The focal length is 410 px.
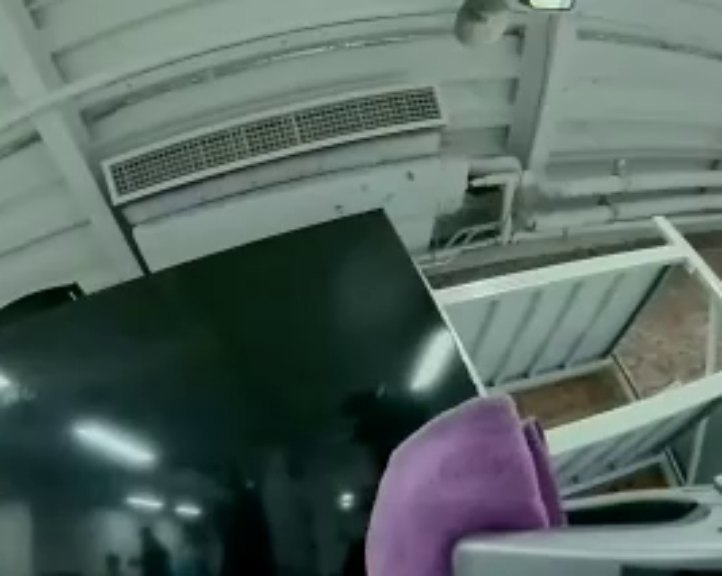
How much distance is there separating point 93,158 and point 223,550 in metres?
1.57

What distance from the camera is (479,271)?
2.10m

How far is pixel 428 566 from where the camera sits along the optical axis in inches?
5.44

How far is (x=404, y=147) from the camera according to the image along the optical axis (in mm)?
1687

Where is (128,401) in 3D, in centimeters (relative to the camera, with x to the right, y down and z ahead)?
(-28.4, 13.6, 43.6)

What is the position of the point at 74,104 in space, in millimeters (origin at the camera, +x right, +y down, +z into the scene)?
(-994, -767, 1280)

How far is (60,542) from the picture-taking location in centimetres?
31.6

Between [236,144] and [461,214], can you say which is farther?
[461,214]

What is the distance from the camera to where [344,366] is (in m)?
0.48

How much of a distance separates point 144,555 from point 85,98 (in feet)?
5.40

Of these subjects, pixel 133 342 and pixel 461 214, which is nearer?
pixel 133 342

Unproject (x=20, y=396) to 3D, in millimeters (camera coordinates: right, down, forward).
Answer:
(-477, 137, 429)

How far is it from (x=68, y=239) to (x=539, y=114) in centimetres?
220.0

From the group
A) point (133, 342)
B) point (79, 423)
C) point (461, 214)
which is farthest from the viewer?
point (461, 214)

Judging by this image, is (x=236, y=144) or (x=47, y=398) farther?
(x=236, y=144)

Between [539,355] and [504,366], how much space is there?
143mm

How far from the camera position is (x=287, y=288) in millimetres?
555

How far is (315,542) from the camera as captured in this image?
0.35 m

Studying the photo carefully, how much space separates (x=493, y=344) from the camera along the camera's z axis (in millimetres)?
1367

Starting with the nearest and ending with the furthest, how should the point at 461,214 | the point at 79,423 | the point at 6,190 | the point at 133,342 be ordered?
the point at 79,423 < the point at 133,342 < the point at 6,190 < the point at 461,214

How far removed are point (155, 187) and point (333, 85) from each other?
2.750 ft

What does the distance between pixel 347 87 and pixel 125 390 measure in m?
1.62

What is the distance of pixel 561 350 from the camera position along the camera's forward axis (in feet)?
5.08
